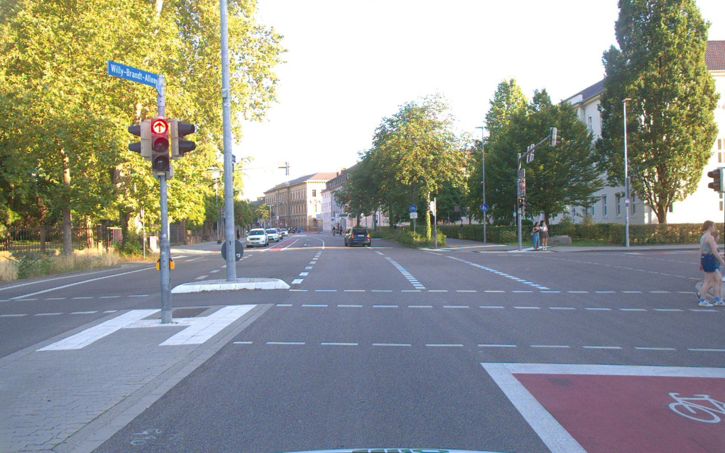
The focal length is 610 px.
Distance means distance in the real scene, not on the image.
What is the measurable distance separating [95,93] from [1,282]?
33.5 feet

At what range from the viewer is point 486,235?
158ft

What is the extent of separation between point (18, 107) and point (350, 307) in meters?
18.5

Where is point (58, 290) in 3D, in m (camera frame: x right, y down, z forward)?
(-9.00, 1.86, 17.72)

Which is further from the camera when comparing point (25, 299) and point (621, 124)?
point (621, 124)

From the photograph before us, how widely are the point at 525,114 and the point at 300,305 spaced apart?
4074cm

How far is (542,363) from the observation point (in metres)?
6.87

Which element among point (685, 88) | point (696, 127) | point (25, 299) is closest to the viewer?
point (25, 299)

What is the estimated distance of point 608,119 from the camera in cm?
4263

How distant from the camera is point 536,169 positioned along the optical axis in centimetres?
4498

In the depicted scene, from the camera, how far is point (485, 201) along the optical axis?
55639 mm

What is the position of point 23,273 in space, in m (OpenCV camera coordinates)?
(-11.83, 1.64, 20.89)

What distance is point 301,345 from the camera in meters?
7.90

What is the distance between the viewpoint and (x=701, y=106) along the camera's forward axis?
3874cm

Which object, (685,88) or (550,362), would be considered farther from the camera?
(685,88)

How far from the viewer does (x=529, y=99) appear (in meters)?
55.3

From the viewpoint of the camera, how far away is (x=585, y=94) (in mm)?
69381

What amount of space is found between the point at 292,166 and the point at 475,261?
63.0 ft

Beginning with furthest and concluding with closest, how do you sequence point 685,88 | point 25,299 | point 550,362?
point 685,88 > point 25,299 > point 550,362

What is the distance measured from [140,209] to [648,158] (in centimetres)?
3391

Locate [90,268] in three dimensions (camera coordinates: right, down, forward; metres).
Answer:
(-12.05, 1.89, 26.45)

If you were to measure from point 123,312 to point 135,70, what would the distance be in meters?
4.69

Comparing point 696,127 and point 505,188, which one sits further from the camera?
point 505,188
